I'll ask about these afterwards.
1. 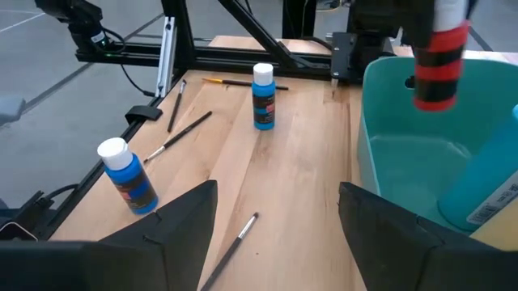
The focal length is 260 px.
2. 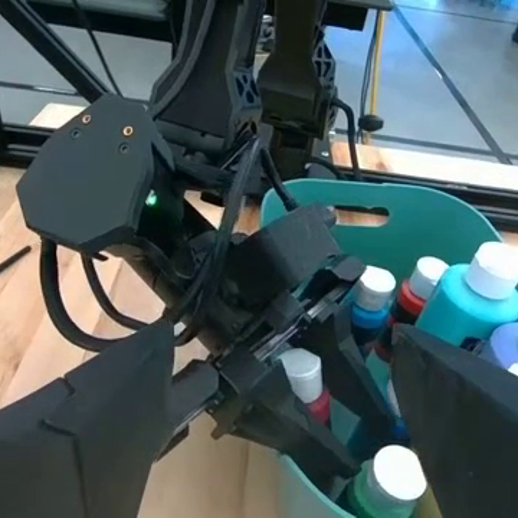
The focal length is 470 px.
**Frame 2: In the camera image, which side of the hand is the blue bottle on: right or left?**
right

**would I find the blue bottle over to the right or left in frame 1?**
left

